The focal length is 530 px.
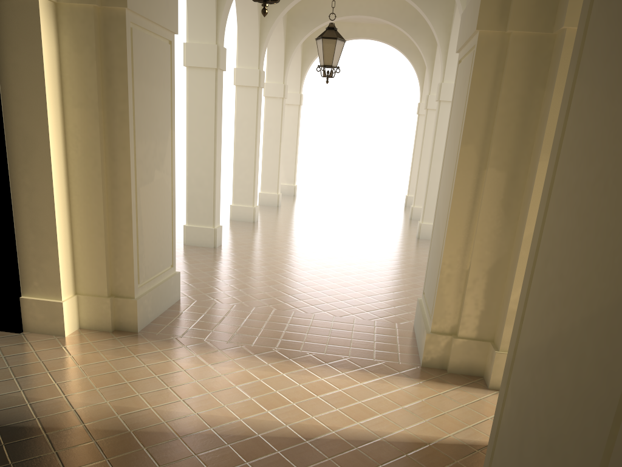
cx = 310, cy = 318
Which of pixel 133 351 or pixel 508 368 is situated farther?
pixel 133 351

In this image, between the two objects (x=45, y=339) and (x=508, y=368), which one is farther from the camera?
(x=45, y=339)

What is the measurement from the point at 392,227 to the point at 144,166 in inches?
433

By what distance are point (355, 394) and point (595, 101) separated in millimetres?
3795

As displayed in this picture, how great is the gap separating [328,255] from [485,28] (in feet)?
22.7

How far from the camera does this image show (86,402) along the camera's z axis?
4.90m

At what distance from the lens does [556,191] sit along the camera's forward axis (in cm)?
248

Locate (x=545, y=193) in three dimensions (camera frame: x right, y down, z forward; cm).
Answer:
(116, -62, 263)

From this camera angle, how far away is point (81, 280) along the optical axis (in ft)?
21.1

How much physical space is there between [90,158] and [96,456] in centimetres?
349

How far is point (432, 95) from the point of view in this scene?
1708cm

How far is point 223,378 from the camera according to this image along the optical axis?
5.60 meters

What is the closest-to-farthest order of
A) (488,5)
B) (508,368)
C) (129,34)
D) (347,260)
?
(508,368) < (488,5) < (129,34) < (347,260)

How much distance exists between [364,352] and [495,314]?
5.27 feet

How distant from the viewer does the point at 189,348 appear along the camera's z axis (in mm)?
6294

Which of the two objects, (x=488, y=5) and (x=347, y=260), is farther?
(x=347, y=260)

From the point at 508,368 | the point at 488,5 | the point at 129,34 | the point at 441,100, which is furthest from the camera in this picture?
the point at 441,100

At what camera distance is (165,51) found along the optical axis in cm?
661

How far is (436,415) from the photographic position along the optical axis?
5208mm

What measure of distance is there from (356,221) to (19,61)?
12420 mm

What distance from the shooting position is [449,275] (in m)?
5.98

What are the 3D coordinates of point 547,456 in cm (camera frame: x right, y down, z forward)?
(99, 57, 222)

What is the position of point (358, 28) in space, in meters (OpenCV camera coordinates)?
(1.81, -11.01, 20.20)
